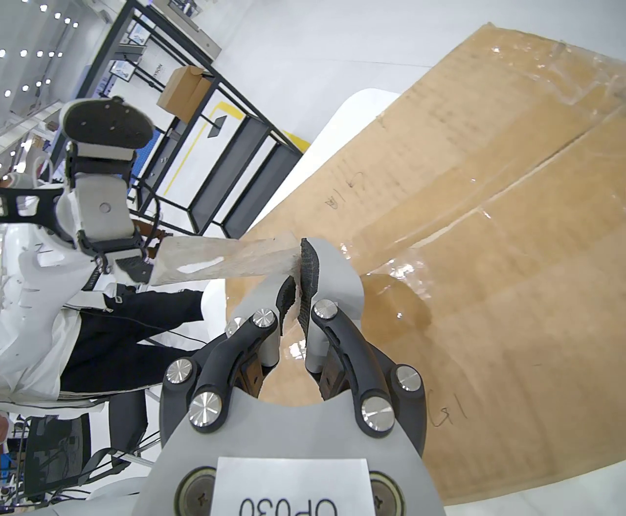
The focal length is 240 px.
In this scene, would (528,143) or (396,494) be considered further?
(528,143)

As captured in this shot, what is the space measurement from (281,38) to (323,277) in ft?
9.498

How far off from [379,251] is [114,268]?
198mm

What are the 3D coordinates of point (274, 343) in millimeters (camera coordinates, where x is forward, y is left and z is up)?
(84, 10, -34)

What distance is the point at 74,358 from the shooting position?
64.5cm

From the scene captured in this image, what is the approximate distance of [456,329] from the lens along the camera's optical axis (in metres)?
0.110

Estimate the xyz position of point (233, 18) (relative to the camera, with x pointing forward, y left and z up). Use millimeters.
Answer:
(3190, 959, 3317)

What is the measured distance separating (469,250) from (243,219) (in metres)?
1.506

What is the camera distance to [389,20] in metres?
1.329

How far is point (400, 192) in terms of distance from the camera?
155 millimetres

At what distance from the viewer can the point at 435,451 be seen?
4.07 inches

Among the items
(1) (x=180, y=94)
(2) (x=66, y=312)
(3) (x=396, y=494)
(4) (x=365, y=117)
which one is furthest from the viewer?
(1) (x=180, y=94)

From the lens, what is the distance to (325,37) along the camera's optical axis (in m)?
1.701

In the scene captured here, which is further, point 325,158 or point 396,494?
point 325,158

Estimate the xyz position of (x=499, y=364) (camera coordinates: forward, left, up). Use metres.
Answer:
(0.097, -0.089, -0.052)

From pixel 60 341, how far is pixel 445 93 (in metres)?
0.939

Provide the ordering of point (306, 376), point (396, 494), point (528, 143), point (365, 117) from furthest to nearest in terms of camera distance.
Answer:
point (365, 117)
point (306, 376)
point (528, 143)
point (396, 494)

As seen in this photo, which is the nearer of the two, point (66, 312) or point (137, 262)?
point (137, 262)

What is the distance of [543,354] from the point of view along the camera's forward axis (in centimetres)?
8.8

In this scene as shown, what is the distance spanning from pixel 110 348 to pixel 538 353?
988 millimetres

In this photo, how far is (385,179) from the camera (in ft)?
0.546

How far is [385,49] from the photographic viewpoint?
4.194 ft

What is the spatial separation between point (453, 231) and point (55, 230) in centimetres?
33.4
